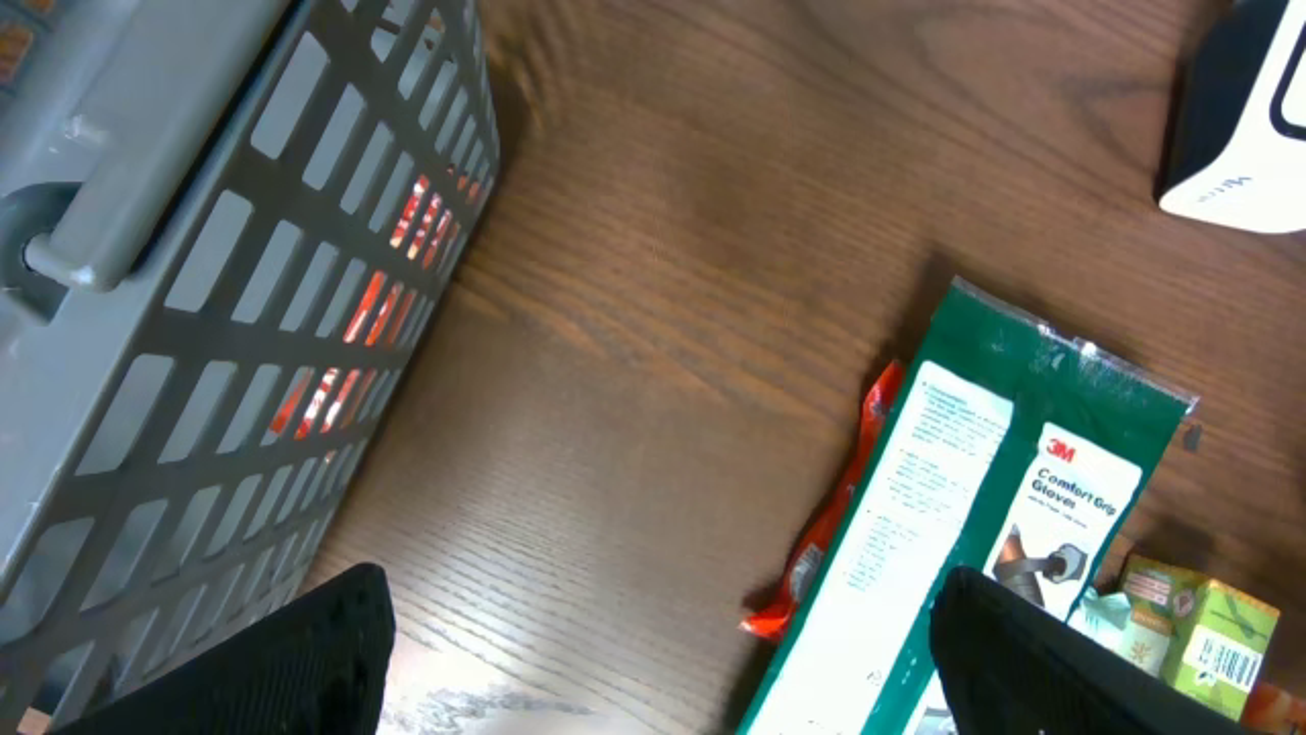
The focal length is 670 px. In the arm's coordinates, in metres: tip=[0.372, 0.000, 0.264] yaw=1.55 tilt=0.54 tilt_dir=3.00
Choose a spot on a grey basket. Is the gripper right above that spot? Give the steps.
Grey basket: pixel (196, 390)
Where the gripper would land: (620, 470)
Error right in the image ≈ -0.102 m
Error up in the image ≈ 0.032 m
Image right, in the arm's axes = (cos(yaw), sin(yaw)) = (cos(1.55), sin(1.55)) = (0.021, 1.000)
Image up, in the arm's axes = (-sin(yaw), cos(yaw)) = (-1.000, 0.021)
Move = error right × image right + error up × image up = -0.102 × (0.021, 1.000) + 0.032 × (-1.000, 0.021) = (-0.034, -0.101) m
Target = tip + move = (0.372, 0.000) + (-0.034, -0.101) = (0.338, -0.101) m
Distance to move = √((-0.034)² + (-0.101)²) = 0.107 m
Lined up (within 0.02 m)? 0.107 ≥ 0.02, so no
